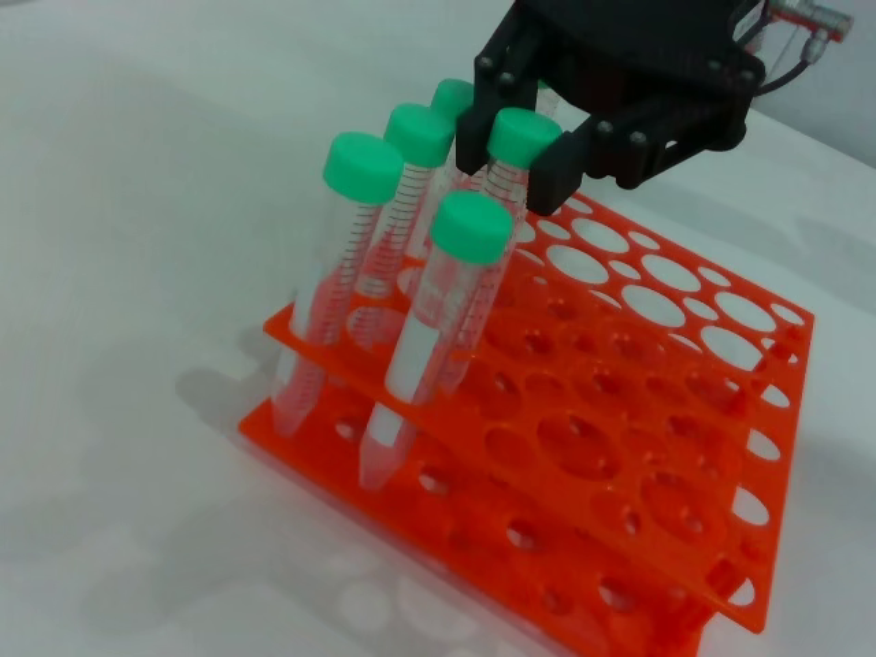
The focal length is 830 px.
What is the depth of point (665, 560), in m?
0.232
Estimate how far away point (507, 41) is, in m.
0.268
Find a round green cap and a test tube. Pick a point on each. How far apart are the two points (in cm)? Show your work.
Round green cap: pixel (420, 133), depth ≈ 24.7 cm
Test tube: pixel (472, 226), depth ≈ 21.1 cm
Offset across the image ≈ 3.5 cm
Depth offset = 24.7 - 21.1 = 3.6 cm
Total distance = √(offset across the image² + depth offset²) = √(3.5² + 3.6²) = 5.0 cm
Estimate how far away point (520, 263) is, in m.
0.385
